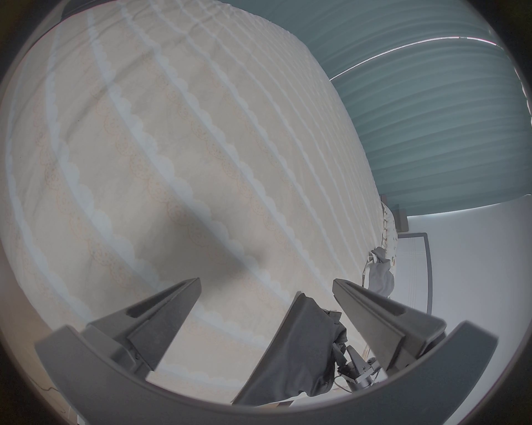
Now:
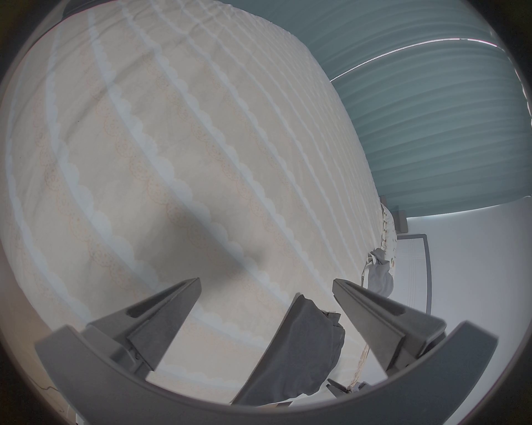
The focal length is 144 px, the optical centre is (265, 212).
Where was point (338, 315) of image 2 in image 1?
[339, 313]
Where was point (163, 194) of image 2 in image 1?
[163, 193]
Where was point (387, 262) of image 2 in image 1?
[388, 261]
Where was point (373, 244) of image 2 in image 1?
[374, 242]
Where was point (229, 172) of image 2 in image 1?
[229, 170]
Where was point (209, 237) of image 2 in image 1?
[210, 236]
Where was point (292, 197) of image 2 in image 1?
[292, 196]
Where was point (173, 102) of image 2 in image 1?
[173, 101]
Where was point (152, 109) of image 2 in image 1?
[152, 108]
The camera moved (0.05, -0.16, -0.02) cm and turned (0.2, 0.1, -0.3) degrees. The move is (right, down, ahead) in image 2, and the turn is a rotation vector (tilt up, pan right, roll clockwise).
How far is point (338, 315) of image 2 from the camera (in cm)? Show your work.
In image 1: (339, 313)
Lens distortion: too large to triangulate
Depth by eye ≈ 30.1 cm
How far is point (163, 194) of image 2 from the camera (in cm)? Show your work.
In image 1: (163, 193)
Lens distortion: too large to triangulate
Depth by eye ≈ 11.7 cm
